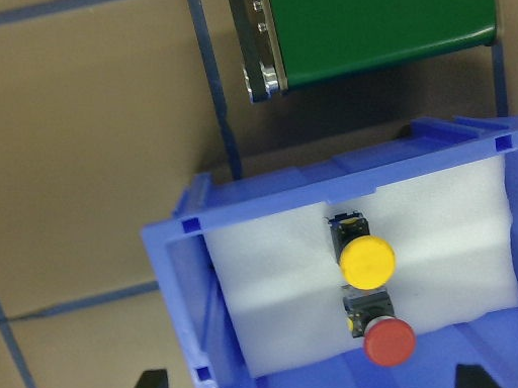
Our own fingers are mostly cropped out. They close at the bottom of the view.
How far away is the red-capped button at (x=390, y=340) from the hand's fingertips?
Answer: 19.4 centimeters, roughly.
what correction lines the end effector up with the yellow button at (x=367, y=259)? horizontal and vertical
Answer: 5.3 centimeters to the right and 0.4 centimeters up, then it's aligned.
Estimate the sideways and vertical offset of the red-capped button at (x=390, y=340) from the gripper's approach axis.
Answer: The alignment correction needed for the red-capped button at (x=390, y=340) in gripper coordinates is 7.0 centimeters to the right and 5.6 centimeters down.
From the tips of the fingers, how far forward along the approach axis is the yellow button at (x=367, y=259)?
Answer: Approximately 16.9 centimeters.
